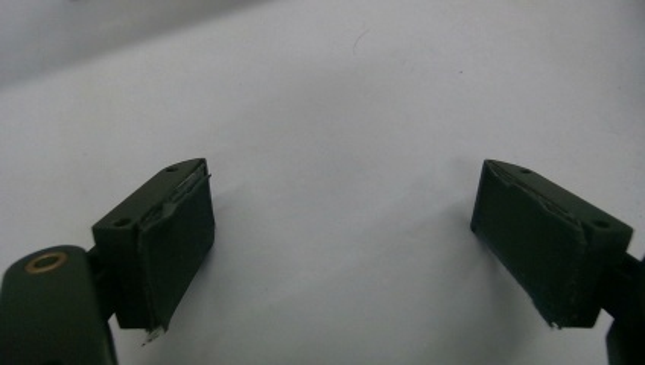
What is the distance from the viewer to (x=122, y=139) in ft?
0.383

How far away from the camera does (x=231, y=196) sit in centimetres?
10.8

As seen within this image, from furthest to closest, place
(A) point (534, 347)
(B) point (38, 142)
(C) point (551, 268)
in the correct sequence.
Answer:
(B) point (38, 142), (A) point (534, 347), (C) point (551, 268)

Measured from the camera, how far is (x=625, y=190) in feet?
0.342

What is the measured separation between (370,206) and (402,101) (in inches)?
1.76

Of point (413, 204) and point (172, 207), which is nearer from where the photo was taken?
point (172, 207)

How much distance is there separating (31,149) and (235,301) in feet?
0.300

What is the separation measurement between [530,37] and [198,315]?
0.163 m

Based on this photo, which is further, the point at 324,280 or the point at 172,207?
the point at 324,280

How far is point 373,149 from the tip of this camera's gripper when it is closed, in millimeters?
16

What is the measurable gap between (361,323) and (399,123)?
69mm

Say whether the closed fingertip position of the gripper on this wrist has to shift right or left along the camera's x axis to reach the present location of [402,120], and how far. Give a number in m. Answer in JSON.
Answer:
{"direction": "right", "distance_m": 0.019}

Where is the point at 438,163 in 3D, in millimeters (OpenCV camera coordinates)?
(40, -7, 115)

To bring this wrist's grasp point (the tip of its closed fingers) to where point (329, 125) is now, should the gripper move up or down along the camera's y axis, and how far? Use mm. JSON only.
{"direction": "up", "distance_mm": 23}

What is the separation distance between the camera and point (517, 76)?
13.1 centimetres

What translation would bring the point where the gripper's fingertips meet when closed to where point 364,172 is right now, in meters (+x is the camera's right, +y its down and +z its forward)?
(0.004, -0.005, 0.001)

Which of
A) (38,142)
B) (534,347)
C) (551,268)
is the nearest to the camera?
(551,268)

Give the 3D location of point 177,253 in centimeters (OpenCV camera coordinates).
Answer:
(-3.3, 1.6, 7.5)

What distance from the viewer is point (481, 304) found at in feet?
0.314

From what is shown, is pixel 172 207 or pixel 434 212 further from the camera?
pixel 434 212

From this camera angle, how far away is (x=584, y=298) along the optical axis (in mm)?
64

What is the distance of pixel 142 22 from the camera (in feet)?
0.460

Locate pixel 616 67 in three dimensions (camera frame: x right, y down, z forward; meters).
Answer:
(0.120, -0.047, 0.134)

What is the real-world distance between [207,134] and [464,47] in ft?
0.359

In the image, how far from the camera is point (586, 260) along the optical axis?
0.061m

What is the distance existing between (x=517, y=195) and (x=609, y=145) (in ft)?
0.245

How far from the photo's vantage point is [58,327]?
0.050m
